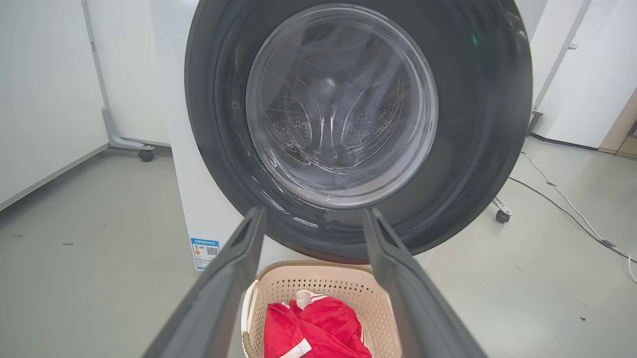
Please report the distance between the lens and point [384, 57].
(A) 36.0 cm
(B) 74.2 cm
(C) 17.5 cm
(D) 152.6 cm
Answer: A
Find how much deeper point [278, 223] is than point [390, 64] in this image.
(A) 15.0 cm
(B) 6.2 cm
(C) 9.6 cm
Answer: B
Could you estimate how far point [403, 18] is from the camera?
(A) 16.5 cm
(B) 31.1 cm
Answer: B
how far away is point [373, 53] from the camera in this shot
(A) 19.9 cm
(B) 118.6 cm
(C) 36.1 cm
(D) 65.4 cm
Answer: C
Give me the range from the camera to point [298, 15].
(A) 31.8 cm
(B) 16.0 cm
(C) 4.1 cm
(D) 8.1 cm
Answer: A
I'd like the distance from the camera to point [267, 32].
(A) 32.2 cm
(B) 20.4 cm
(C) 12.9 cm
Answer: A
